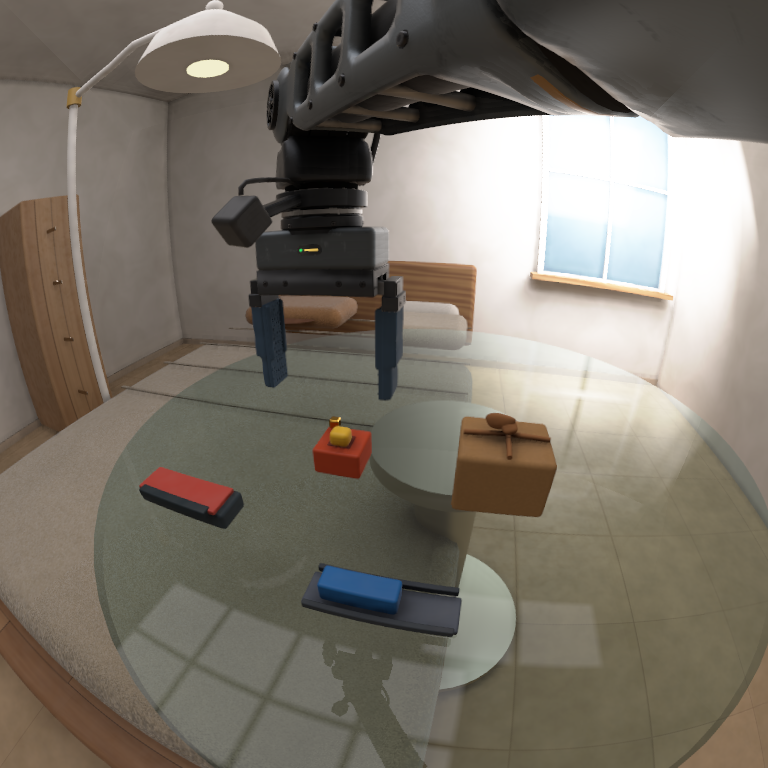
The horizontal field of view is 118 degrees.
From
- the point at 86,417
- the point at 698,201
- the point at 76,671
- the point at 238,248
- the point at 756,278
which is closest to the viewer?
the point at 76,671

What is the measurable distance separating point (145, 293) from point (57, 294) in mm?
1421

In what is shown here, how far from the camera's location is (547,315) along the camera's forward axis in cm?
275.9

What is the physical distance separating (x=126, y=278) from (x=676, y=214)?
15.749ft

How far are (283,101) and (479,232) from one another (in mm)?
2746

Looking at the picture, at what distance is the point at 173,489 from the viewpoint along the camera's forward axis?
19.22 inches

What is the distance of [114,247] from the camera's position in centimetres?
256.7

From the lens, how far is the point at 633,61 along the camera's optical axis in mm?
34

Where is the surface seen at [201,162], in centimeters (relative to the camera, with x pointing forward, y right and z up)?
(284.3, -175.6, 213.1)

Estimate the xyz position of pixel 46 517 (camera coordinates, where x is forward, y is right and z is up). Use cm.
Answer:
(69.7, -95.6, -37.8)

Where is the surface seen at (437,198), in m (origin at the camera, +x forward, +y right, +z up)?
(2.597, 0.411, 1.424)

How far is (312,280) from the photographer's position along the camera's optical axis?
26.1 centimetres

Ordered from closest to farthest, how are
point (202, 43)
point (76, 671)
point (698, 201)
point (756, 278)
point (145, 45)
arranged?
1. point (76, 671)
2. point (202, 43)
3. point (756, 278)
4. point (145, 45)
5. point (698, 201)

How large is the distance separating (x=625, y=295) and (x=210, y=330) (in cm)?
391.4

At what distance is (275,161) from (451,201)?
5.087 ft

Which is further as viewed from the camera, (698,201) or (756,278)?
(698,201)

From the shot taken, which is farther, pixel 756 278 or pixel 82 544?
pixel 756 278

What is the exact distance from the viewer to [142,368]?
305.2 centimetres

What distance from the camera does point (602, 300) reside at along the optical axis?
2588 mm

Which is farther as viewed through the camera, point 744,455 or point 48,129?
point 48,129

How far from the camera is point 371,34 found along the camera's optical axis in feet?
0.310

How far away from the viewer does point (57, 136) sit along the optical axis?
1.624 m

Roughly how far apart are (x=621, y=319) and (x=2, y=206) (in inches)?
190.08
